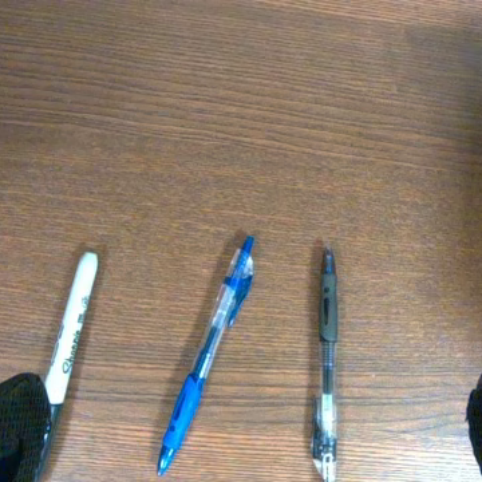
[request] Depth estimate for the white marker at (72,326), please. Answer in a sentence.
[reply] Along the camera's viewing axis, the white marker at (72,326) is 24.7 centimetres out.
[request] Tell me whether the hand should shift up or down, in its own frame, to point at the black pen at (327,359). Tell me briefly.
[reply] Go down.
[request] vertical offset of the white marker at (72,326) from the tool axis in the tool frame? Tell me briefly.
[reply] Move the gripper 7.9 centimetres down.
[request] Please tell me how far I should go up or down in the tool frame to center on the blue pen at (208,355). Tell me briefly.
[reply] It's 9.9 centimetres down.
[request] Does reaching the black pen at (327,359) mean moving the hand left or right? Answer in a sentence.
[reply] From the hand's current position, the black pen at (327,359) is to the right.
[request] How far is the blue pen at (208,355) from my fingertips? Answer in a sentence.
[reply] The distance separating the blue pen at (208,355) from the fingertips is 16.5 centimetres.
